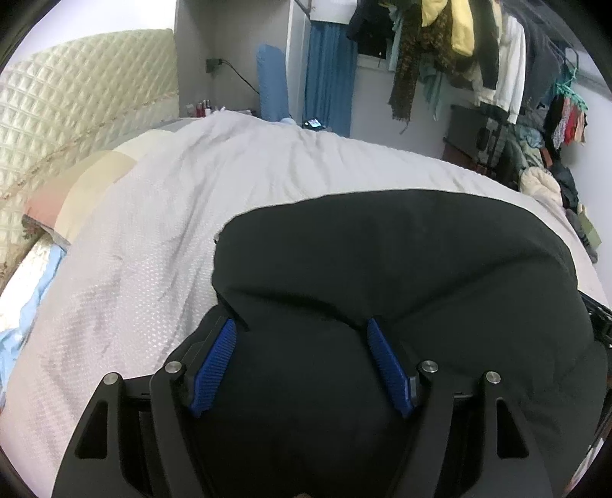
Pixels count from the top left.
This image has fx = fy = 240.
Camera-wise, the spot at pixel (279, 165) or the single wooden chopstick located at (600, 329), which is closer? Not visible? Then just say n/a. n/a
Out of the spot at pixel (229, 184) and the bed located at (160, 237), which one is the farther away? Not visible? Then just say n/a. That would be the spot at pixel (229, 184).
